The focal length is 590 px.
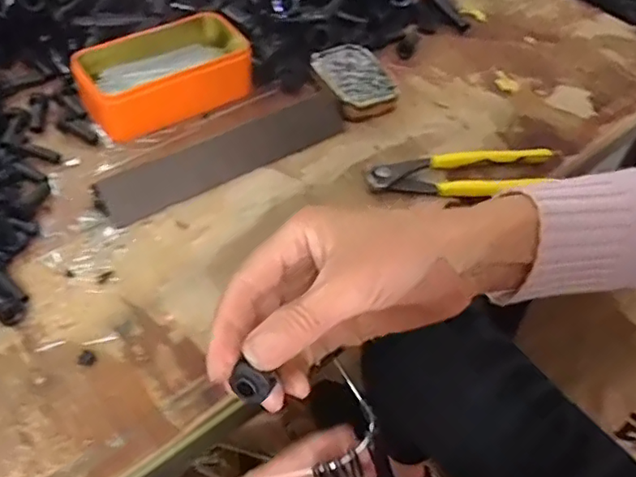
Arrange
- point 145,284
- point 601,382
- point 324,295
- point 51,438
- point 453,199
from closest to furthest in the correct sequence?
1. point 324,295
2. point 51,438
3. point 145,284
4. point 453,199
5. point 601,382

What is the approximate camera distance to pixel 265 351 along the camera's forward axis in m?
0.245

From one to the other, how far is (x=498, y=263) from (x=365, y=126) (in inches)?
10.90

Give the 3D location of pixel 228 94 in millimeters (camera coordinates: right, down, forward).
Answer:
(-81, -131, 535)

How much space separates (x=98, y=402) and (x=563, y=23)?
601mm

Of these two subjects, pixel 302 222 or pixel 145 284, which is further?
pixel 145 284

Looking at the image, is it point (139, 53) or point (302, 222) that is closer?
point (302, 222)

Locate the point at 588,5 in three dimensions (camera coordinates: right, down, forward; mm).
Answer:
(310, -267, 677)

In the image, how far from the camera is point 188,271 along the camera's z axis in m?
0.431

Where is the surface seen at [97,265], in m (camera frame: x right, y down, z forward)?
(-0.158, 0.020, 0.424)

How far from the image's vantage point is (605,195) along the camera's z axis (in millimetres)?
295

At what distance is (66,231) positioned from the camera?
17.30 inches

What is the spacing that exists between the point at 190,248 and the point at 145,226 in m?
0.039

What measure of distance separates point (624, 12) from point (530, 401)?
0.455 m

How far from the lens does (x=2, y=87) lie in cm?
51.6

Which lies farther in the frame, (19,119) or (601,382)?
(601,382)

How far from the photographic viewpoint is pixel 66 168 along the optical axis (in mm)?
480

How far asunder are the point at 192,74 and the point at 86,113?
0.100 m

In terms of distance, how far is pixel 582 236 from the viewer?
288 mm

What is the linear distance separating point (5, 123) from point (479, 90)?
1.396 ft

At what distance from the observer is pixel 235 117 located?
1.722ft

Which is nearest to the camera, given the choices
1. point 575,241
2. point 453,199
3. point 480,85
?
point 575,241

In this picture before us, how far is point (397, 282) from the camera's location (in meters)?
0.261
